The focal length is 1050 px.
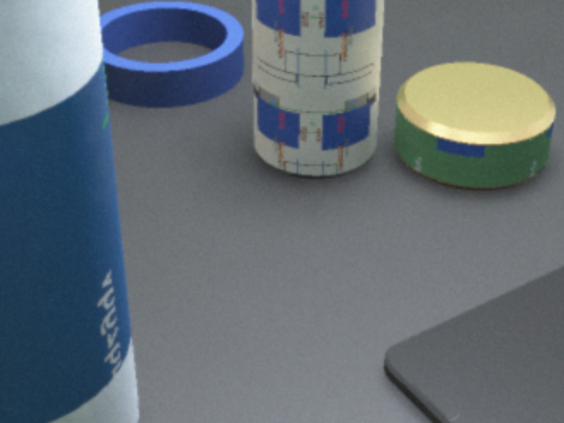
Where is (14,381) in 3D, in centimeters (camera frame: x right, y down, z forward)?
(-8.4, 5.3, 34.3)

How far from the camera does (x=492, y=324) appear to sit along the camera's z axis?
44.4cm

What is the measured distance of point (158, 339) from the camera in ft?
1.48

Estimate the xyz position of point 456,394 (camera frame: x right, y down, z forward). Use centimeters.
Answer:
(6.8, 7.2, 41.1)

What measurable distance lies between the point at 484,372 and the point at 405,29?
0.33m

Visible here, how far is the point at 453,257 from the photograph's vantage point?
1.623 ft

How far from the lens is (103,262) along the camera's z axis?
34.9cm

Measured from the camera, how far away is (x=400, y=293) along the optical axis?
47.4cm

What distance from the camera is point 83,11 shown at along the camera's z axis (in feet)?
0.99

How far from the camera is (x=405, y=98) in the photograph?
0.55 meters

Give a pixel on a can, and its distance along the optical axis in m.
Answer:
(316, 43), 0.499 m

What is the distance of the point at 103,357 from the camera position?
1.198ft

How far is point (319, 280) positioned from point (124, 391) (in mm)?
124
